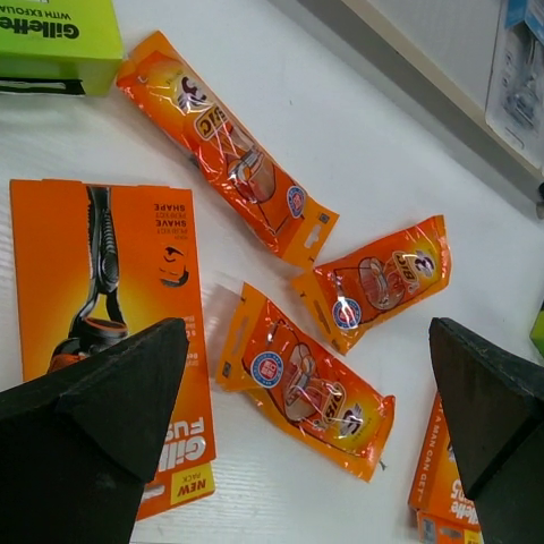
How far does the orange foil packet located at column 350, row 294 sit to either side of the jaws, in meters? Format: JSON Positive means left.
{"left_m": -0.028}
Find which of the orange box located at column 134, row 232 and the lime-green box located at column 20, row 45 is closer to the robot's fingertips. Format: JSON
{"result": "orange box"}
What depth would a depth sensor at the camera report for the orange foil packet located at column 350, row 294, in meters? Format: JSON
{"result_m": 0.366}
